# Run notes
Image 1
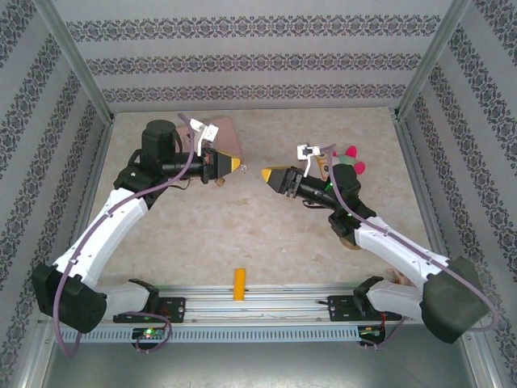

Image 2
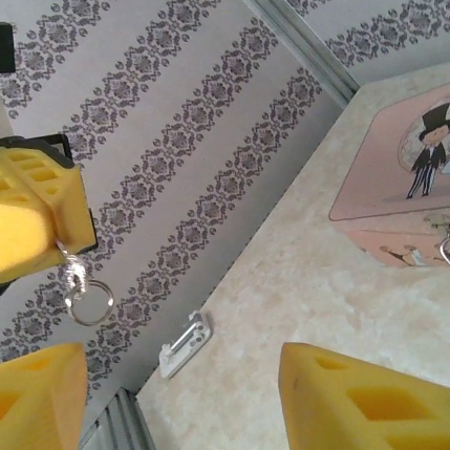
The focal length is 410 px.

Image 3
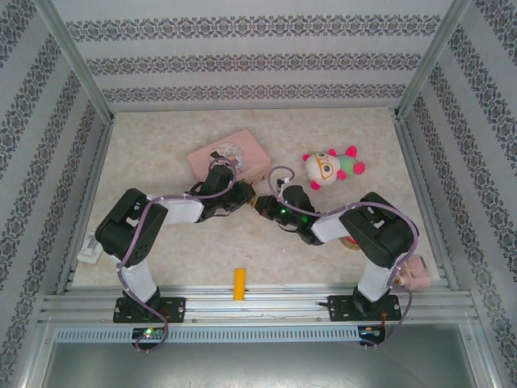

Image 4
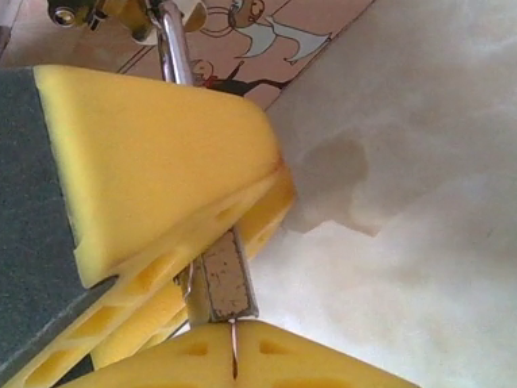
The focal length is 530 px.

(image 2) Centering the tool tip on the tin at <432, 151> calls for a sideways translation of 23.9 centimetres to the right.
